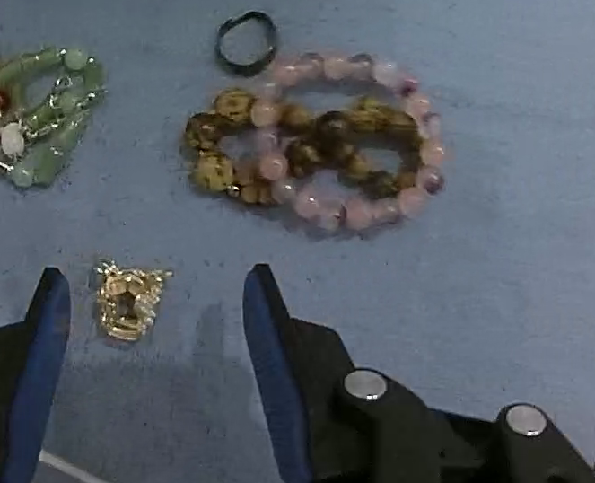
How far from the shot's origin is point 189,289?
16.1cm

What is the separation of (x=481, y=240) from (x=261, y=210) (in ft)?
0.22

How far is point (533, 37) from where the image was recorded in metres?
0.17

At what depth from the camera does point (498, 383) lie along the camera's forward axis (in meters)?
0.16

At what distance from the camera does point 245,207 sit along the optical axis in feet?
0.54

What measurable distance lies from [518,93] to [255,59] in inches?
3.48

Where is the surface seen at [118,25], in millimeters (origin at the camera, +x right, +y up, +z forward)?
(-58, 72, 167)

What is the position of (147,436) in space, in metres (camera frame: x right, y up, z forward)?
(-0.042, -0.060, 0.156)

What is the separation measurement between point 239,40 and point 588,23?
0.423ft

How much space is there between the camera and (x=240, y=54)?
16.7 centimetres

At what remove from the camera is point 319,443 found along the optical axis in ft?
0.26

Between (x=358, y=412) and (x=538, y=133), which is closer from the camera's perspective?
(x=358, y=412)

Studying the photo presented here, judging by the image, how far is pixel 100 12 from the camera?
16.8cm

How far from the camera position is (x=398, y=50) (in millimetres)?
169

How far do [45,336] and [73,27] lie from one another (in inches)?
4.73

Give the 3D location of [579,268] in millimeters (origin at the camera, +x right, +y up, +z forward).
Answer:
(93, -12, 164)

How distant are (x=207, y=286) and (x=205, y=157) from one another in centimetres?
3.8

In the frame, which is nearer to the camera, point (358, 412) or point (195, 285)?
point (358, 412)

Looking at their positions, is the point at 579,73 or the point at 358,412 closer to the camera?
the point at 358,412

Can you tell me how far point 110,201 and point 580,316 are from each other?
15.5 cm

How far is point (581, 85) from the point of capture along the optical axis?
0.556ft
